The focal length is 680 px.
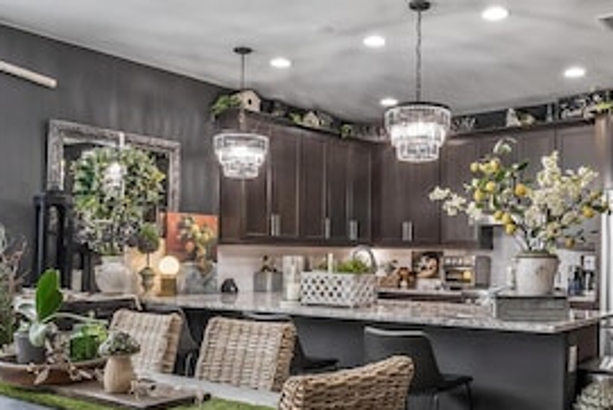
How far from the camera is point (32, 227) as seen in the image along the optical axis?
4836 mm

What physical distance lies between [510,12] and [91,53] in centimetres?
298

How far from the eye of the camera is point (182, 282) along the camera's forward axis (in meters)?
5.57

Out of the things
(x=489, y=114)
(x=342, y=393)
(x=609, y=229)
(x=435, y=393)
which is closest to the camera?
(x=342, y=393)

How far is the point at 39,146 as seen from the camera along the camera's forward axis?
4.90m

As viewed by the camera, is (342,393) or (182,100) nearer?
(342,393)

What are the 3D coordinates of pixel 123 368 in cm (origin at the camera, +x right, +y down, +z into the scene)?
(-57, 52, 219)

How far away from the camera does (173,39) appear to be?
493cm

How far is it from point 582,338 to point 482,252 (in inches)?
132

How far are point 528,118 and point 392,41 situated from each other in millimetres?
2340

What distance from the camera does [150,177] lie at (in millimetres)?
5018

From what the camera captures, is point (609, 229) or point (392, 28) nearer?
point (392, 28)

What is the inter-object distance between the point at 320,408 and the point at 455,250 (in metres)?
5.83

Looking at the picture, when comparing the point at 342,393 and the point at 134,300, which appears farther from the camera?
the point at 134,300

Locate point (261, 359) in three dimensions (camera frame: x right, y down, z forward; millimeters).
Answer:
(-171, 621, 2727)

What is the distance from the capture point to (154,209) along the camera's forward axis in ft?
17.9

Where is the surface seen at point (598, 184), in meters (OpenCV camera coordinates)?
(2.55, -0.17, 5.74)

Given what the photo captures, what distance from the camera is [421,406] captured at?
394 cm

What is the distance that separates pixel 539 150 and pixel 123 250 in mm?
3879

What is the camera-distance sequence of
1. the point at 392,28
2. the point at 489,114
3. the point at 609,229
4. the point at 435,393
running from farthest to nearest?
1. the point at 489,114
2. the point at 609,229
3. the point at 392,28
4. the point at 435,393

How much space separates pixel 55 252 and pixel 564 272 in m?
4.47

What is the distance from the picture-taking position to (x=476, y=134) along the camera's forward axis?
22.4 ft

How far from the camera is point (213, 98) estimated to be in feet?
19.9
